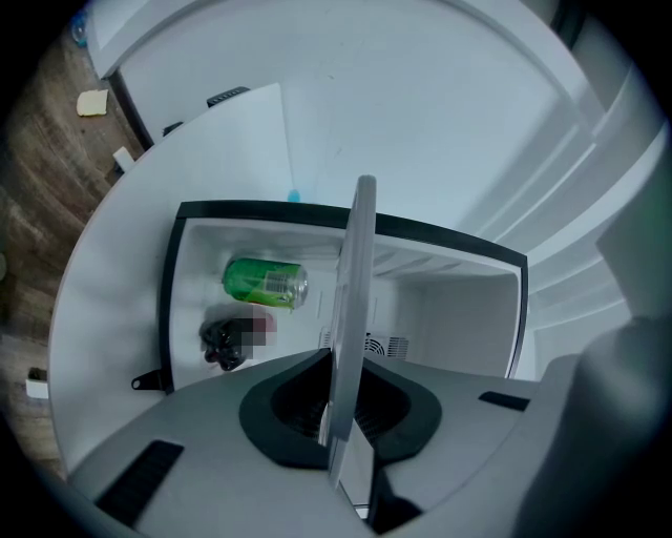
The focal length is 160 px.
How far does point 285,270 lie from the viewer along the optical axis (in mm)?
197

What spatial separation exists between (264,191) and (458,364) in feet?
1.840

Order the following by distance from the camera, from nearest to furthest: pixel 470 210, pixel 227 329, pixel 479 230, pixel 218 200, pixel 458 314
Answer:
pixel 218 200 → pixel 227 329 → pixel 458 314 → pixel 470 210 → pixel 479 230

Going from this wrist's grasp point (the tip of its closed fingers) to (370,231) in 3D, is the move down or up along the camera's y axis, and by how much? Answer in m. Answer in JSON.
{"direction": "up", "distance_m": 0.072}

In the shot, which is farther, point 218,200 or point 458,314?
point 458,314

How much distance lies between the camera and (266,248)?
18.6cm

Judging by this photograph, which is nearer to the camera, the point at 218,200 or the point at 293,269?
the point at 218,200

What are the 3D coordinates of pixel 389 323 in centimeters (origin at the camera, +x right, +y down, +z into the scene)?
(11.8, 11.5, 32.8)

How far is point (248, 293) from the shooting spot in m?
0.192

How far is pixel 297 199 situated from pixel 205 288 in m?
0.543

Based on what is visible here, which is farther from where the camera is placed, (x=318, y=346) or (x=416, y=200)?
(x=416, y=200)

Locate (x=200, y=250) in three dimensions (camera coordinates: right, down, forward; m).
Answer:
(-0.158, -0.023, 0.151)

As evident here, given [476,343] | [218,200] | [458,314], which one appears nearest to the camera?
[218,200]

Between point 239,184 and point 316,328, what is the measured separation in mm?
333

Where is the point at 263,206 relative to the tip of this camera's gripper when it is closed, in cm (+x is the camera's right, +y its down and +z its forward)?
(-7.4, -11.2, 2.3)

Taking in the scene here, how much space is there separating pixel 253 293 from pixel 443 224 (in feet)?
2.824

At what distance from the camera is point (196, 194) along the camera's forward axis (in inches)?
6.66

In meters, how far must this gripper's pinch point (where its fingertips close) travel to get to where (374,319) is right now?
0.236

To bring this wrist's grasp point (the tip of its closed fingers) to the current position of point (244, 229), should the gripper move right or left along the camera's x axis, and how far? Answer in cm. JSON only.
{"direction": "left", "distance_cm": 9.5}

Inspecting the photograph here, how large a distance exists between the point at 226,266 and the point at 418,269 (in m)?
0.266

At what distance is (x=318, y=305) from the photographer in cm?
32.6

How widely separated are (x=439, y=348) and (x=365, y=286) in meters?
0.309

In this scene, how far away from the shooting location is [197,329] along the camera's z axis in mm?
152

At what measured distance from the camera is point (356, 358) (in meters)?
0.066

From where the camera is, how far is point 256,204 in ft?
0.434

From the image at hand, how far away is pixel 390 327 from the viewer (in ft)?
1.073

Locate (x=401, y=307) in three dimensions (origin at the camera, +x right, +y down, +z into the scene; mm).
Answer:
(148, 82, 334)
